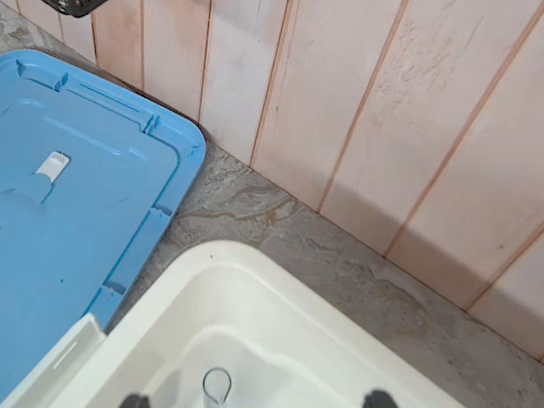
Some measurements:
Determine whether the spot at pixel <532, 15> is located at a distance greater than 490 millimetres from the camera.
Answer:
no
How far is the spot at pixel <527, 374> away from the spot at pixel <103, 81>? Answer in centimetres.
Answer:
45.0 centimetres
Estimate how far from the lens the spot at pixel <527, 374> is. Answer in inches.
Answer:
17.7 inches
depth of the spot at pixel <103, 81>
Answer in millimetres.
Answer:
512 millimetres
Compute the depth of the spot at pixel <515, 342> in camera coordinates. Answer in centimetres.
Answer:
45.9 centimetres
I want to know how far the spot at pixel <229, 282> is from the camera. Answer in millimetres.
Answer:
279 millimetres
